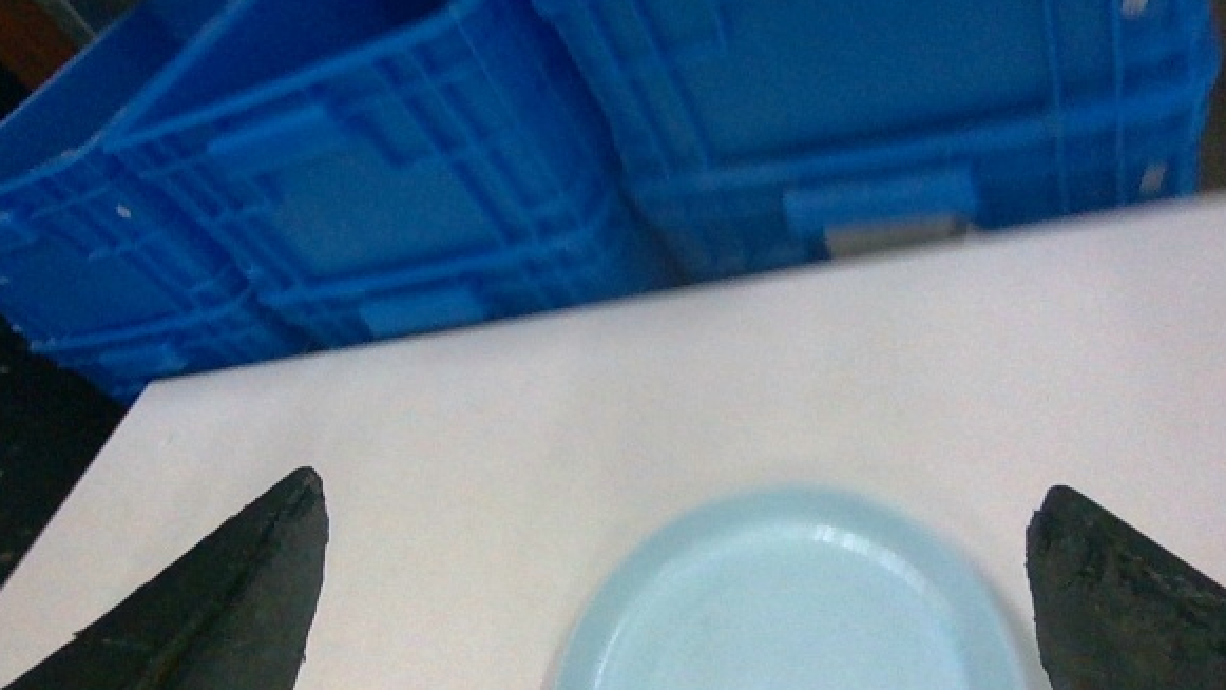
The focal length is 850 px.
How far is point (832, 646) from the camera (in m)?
0.347
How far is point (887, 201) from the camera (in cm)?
48.1
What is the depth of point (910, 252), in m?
0.475
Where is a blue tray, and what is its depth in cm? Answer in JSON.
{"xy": [796, 659], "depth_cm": 35.0}
